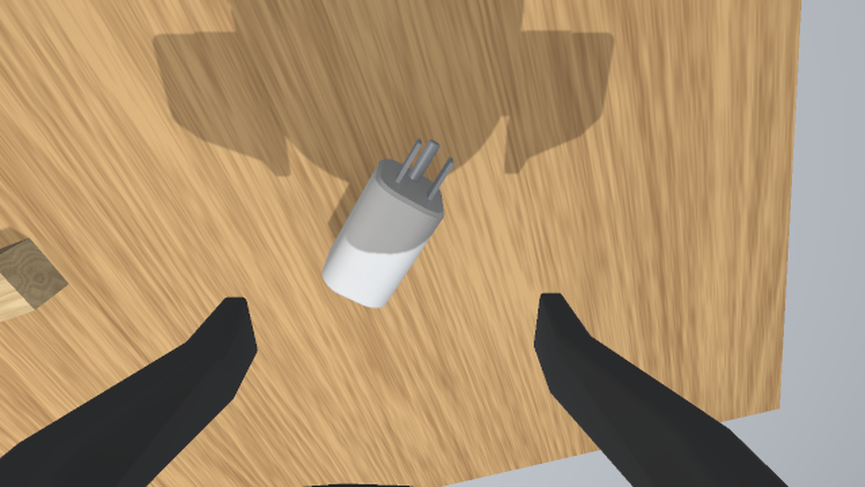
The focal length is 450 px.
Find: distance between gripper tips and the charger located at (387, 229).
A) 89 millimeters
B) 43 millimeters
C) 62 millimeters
B
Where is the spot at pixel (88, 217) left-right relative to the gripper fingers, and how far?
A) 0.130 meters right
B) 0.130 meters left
B
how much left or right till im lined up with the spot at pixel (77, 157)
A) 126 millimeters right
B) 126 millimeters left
B
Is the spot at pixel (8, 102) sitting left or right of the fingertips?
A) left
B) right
A
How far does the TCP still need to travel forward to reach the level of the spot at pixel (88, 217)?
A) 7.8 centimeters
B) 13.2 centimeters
A
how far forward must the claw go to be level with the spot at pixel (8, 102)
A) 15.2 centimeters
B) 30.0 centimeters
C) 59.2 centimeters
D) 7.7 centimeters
D
